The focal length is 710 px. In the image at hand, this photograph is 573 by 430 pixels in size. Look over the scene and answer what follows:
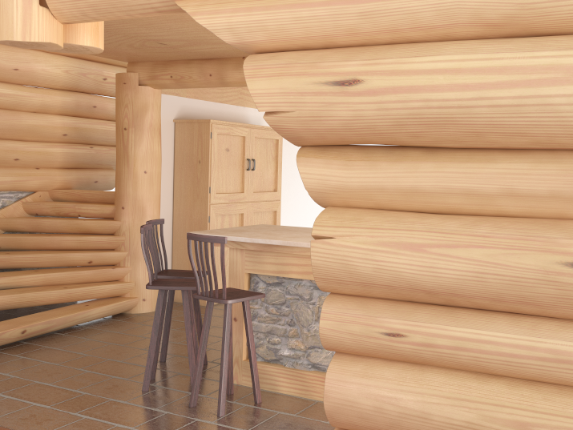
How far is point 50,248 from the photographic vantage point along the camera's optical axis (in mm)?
8598

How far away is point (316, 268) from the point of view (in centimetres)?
365

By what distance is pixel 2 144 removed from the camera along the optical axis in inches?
339

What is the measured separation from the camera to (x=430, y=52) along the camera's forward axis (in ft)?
10.9

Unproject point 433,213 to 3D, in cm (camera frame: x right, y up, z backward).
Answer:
(74, 1, -352)

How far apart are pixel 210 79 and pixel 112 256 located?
2.44 meters

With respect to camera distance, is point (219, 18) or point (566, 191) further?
point (219, 18)

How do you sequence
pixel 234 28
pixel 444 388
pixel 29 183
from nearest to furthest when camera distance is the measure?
pixel 444 388, pixel 234 28, pixel 29 183

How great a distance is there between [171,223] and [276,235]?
384 centimetres

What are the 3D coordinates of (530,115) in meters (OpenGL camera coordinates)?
(1.07, 0.44, -3.06)

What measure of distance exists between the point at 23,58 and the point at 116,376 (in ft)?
14.7

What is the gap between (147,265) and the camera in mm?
5737

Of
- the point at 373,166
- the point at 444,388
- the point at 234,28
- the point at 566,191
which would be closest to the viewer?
the point at 566,191

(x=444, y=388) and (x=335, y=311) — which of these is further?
(x=335, y=311)

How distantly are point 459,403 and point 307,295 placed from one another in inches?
97.5

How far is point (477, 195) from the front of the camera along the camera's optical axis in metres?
3.33

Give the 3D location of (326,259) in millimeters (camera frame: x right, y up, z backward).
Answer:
(204, -227, -3604)

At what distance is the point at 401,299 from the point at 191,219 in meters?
6.06

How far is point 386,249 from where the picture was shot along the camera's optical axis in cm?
344

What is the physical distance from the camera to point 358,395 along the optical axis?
355 cm

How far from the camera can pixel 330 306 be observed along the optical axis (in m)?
3.68

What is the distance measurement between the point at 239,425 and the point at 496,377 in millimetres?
2314

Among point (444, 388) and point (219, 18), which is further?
point (219, 18)
